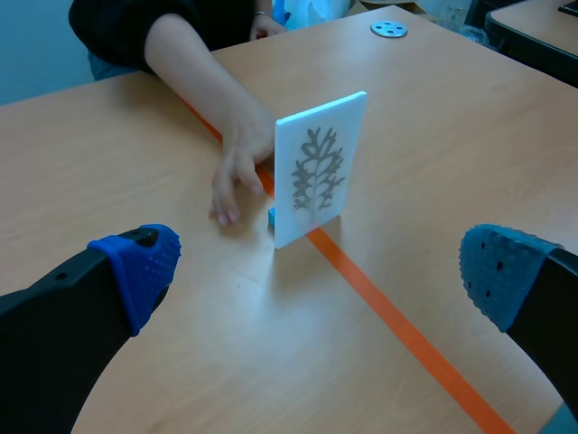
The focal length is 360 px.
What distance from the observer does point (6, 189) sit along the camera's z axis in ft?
1.328

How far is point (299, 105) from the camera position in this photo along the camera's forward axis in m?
0.541

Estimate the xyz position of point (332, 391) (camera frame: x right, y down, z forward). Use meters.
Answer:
(0.032, 0.134, 0.284)

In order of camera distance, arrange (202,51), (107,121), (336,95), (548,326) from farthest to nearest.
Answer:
(336,95), (107,121), (202,51), (548,326)

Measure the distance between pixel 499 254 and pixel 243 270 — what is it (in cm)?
28.1

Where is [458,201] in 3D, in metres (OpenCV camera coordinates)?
(0.201, -0.028, 0.428)

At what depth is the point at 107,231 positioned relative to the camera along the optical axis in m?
0.374

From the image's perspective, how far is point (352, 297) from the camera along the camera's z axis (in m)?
0.338

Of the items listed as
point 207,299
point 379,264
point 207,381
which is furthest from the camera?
point 379,264

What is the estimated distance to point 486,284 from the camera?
9.7 cm

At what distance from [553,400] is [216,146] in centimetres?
43.7

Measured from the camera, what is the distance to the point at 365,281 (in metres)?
0.349

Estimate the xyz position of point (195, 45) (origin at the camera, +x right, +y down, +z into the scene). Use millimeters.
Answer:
(-127, -234, 461)

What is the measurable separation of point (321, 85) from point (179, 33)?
0.231m

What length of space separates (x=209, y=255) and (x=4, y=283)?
7.52 inches

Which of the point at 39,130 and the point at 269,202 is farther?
the point at 39,130

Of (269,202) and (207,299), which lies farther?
(269,202)

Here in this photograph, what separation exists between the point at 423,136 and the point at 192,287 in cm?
37.7

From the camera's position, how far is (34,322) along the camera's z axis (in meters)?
0.064

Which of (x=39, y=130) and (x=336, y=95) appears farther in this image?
(x=336, y=95)

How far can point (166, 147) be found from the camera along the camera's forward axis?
464 mm

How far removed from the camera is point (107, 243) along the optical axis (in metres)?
0.086

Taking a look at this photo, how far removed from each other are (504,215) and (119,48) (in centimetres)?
55.4
